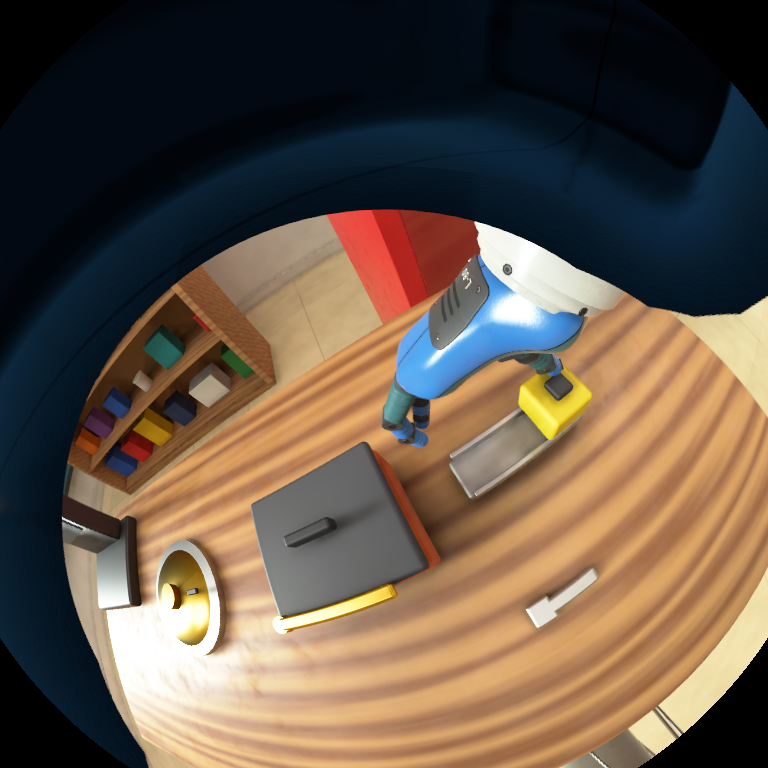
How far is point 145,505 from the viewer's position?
393mm

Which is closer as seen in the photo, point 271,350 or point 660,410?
point 660,410

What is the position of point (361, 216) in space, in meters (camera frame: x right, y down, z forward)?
(-0.051, -0.376, 0.544)

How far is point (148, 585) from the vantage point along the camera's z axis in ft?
0.92

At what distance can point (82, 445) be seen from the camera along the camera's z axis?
4.236ft

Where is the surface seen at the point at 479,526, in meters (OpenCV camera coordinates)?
(0.087, 0.130, 0.220)

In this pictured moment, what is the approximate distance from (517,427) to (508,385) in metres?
0.06

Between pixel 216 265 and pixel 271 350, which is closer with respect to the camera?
pixel 271 350

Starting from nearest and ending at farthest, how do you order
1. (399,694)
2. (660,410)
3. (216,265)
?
(399,694) < (660,410) < (216,265)

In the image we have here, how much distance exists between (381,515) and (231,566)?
0.26 meters

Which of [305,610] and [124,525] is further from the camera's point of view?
[124,525]

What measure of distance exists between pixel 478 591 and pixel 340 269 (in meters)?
2.40

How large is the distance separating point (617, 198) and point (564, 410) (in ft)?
0.66

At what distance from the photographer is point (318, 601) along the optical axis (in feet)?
0.54

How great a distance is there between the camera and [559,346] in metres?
0.09

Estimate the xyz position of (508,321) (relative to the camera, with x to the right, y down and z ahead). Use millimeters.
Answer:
(47, -23, 95)

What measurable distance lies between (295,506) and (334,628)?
14.2cm

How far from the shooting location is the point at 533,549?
0.19m

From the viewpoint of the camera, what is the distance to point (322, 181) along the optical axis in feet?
0.06

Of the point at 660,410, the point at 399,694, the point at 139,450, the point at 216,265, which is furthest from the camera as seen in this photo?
the point at 216,265

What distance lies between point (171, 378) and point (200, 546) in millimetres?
1433

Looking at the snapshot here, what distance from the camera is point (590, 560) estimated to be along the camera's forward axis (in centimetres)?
16.1

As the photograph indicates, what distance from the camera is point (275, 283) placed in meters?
2.41
